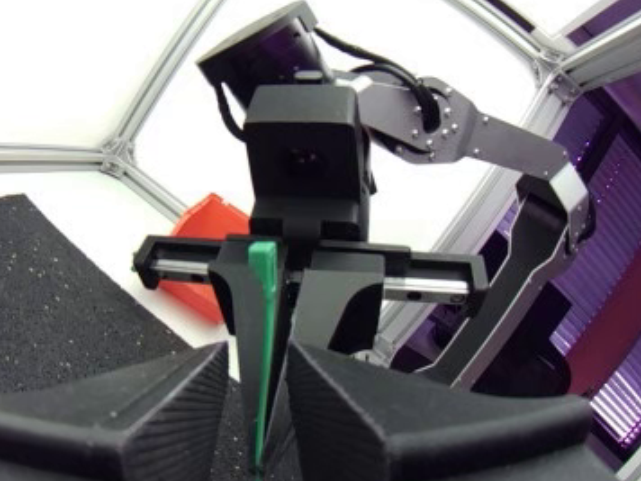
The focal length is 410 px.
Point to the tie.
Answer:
(265,343)

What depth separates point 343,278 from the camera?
153 mm

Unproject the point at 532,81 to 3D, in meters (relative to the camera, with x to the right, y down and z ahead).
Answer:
(0.476, -0.339, 0.764)

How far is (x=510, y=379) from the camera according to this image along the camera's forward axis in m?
1.333

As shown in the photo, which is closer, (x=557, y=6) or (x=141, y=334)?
(x=141, y=334)

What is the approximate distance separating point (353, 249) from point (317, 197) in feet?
0.089

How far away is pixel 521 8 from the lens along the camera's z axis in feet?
2.154

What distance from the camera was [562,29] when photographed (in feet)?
2.031

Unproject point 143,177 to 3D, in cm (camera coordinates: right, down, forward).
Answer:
(-39.1, -14.2, 83.8)

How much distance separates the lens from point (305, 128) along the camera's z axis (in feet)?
0.484

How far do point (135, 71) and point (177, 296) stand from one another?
50.9cm

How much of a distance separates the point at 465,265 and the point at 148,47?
2.662ft

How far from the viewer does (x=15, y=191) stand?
49.6 centimetres

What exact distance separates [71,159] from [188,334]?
44.6 cm

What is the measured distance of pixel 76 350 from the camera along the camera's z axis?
0.339 meters

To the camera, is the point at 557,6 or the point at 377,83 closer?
the point at 377,83

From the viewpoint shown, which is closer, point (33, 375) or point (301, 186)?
point (301, 186)

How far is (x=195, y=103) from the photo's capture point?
83.3 cm
